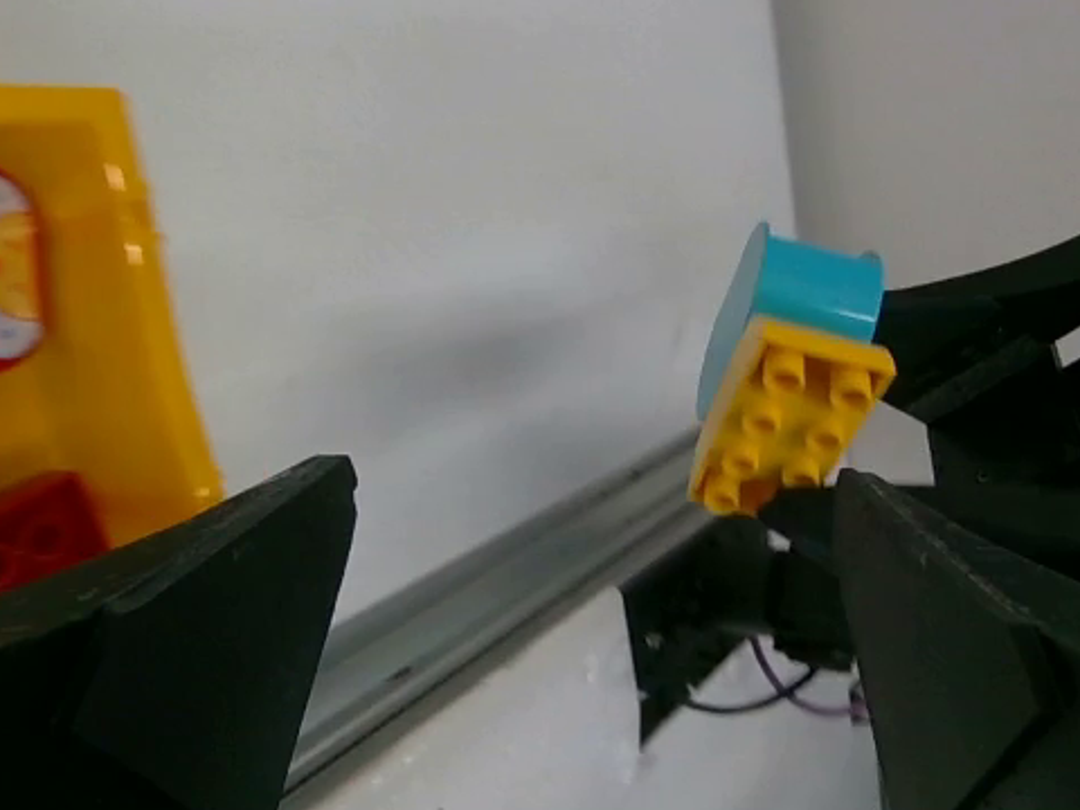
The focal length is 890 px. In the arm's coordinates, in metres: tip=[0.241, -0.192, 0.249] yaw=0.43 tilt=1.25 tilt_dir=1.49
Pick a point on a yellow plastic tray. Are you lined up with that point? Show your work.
Yellow plastic tray: at (100, 408)
Going straight down, the gripper lands at: (16, 470)
Error right in the image ≈ 0.011 m
Error up in the image ≈ 0.019 m
Image right, in the arm's axes = (cos(yaw), sin(yaw)) = (cos(0.43), sin(0.43)) = (0.909, 0.417)
Image up, in the arm's axes = (-sin(yaw), cos(yaw)) = (-0.417, 0.909)
Move = error right × image right + error up × image up = 0.011 × (0.909, 0.417) + 0.019 × (-0.417, 0.909) = (0.002, 0.022) m
Target = tip + move = (0.241, -0.192) + (0.002, 0.022) = (0.243, -0.170) m
Distance to move = √(0.002² + 0.022²) = 0.022 m
Lined up (within 0.02 m)? 0.022 ≥ 0.02, so no
